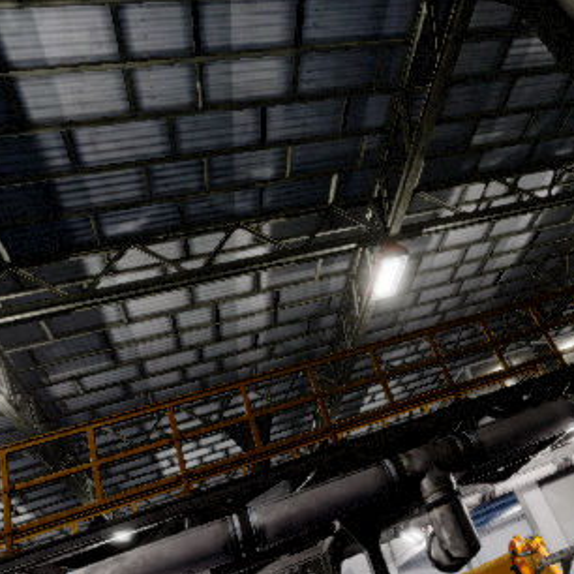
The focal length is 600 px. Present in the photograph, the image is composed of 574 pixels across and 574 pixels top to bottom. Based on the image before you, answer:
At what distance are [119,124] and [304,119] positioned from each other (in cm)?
287

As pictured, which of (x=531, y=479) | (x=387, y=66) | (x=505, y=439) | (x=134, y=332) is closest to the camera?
(x=505, y=439)

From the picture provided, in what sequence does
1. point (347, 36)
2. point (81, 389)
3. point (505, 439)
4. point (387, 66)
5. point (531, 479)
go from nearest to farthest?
point (505, 439), point (347, 36), point (387, 66), point (531, 479), point (81, 389)

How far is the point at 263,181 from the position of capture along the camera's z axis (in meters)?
11.1

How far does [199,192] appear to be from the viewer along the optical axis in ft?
35.5

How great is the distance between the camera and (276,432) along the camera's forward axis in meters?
23.3

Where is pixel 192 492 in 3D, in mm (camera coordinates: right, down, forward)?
(-1113, 2576, 8103)

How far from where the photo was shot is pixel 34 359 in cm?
1387

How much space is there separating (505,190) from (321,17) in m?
7.27

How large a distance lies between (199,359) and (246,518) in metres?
9.00

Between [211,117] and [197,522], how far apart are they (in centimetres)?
575

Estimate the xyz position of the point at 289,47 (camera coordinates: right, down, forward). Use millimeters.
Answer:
(86, -3502, 8683)

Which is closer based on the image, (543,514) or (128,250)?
(128,250)

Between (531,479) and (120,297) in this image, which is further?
(531,479)

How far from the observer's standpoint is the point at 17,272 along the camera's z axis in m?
11.0

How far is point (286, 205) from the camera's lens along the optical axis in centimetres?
1186

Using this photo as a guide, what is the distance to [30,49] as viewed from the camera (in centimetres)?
788

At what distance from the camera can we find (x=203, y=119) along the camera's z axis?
31.1ft

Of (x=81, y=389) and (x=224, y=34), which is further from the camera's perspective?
(x=81, y=389)

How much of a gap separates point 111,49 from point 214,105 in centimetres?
168

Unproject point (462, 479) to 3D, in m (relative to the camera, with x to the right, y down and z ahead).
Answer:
(3.09, 3.33, 10.26)

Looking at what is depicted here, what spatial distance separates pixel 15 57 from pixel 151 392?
10660mm

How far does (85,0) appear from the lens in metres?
7.41
